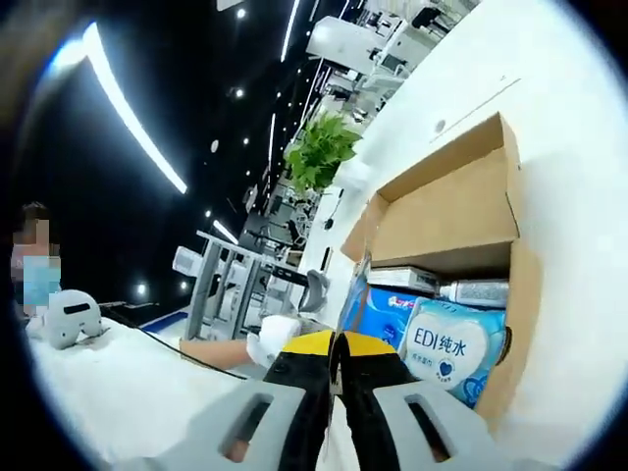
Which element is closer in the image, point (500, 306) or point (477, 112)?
point (500, 306)

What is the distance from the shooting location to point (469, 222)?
16.6 cm

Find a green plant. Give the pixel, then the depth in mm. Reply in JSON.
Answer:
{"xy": [319, 152], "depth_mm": 720}

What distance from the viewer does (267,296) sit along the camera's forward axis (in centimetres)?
230.8

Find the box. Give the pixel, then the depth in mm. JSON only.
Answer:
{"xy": [451, 211], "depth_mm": 207}

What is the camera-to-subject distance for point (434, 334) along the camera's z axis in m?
0.177

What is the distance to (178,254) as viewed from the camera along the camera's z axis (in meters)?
1.940

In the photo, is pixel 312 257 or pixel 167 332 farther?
pixel 167 332

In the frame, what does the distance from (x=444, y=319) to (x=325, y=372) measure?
0.159m

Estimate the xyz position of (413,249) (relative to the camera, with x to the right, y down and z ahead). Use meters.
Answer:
(0.098, 0.011, 0.230)

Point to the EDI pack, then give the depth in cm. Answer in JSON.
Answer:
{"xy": [446, 348], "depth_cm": 15.3}

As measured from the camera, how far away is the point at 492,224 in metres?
0.135

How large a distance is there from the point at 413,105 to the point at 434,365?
75.2cm

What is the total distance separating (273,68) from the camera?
3.177 m

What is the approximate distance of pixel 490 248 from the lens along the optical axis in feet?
0.436

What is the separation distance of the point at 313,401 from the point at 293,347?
37mm

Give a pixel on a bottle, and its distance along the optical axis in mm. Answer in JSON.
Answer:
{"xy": [476, 291], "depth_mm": 177}

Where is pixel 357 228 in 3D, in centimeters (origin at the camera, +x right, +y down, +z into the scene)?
(5.2, -2.4, 39.4)

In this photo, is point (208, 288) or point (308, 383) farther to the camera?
point (208, 288)

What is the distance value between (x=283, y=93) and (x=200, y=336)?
541.3cm

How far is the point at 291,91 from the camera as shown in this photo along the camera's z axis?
457.4 cm
